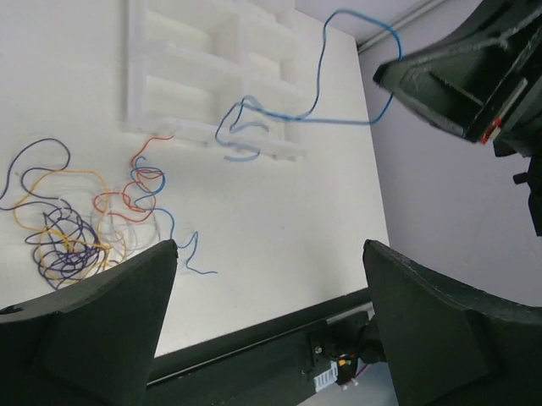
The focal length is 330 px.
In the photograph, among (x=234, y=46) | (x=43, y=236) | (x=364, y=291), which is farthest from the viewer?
(x=364, y=291)

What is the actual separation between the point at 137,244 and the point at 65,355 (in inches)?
17.64

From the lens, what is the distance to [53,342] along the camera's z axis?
0.066 m

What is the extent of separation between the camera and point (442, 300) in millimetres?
80

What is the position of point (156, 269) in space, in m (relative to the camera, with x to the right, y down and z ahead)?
(-0.043, 0.022, 0.121)

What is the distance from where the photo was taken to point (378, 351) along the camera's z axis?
61.3 centimetres

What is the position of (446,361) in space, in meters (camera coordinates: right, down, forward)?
(0.041, 0.037, 0.078)

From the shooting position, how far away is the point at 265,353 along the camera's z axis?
599 mm

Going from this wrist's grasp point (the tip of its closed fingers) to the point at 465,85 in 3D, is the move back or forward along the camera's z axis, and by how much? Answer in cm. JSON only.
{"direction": "forward", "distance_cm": 8.2}

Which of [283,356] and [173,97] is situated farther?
[283,356]

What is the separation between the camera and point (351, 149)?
2.813 ft

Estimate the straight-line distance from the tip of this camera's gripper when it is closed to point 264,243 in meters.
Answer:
0.491

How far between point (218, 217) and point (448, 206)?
597 mm

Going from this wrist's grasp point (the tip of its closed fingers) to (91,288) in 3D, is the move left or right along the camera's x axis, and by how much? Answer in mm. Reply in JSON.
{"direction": "left", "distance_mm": 47}

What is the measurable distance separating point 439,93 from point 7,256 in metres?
0.484

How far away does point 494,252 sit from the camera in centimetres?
76.3

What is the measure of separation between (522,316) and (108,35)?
0.608 metres

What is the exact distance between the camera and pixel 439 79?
0.735ft

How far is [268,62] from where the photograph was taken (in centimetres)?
71.1

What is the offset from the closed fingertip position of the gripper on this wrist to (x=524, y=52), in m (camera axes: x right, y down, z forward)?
(0.170, -0.121, 0.071)

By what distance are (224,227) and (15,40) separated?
0.391 metres

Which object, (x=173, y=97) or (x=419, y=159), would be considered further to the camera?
(x=419, y=159)

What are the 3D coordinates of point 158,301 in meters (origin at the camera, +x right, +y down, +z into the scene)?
(-0.043, 0.035, 0.124)

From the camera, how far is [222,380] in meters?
0.538

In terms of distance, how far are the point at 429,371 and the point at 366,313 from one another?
2.478 feet

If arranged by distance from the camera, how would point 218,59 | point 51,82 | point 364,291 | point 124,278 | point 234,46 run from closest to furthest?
point 124,278, point 51,82, point 218,59, point 234,46, point 364,291

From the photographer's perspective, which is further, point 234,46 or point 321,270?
point 321,270
